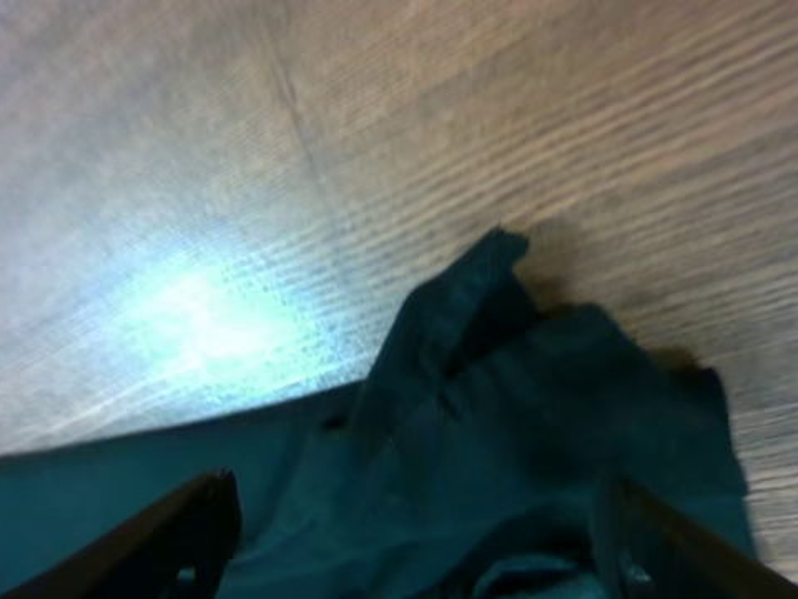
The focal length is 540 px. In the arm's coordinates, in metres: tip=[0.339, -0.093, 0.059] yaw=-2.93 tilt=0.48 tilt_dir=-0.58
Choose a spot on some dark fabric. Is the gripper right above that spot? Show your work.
Dark fabric: at (424, 475)
Going straight down, the gripper lands at: (473, 421)
Gap right in the image ~ -0.012 m
Gap up in the image ~ -0.016 m
Image right, in the arm's axes = (cos(yaw), sin(yaw)) = (cos(-2.93), sin(-2.93)) = (-0.978, -0.210)
Image up, in the arm's axes = (-sin(yaw), cos(yaw)) = (0.210, -0.978)
Move = gap right * image right + gap up * image up = -0.012 * (-0.978, -0.210) + (-0.016) * (0.210, -0.978) = (0.008, 0.018) m
Target = tip + move = (0.339, -0.093) + (0.008, 0.018) = (0.347, -0.075) m
Distance to move = sqrt(0.008**2 + 0.018**2) = 0.01970 m
Lined up (within 0.02 m)? 0.01970 < 0.02, so yes
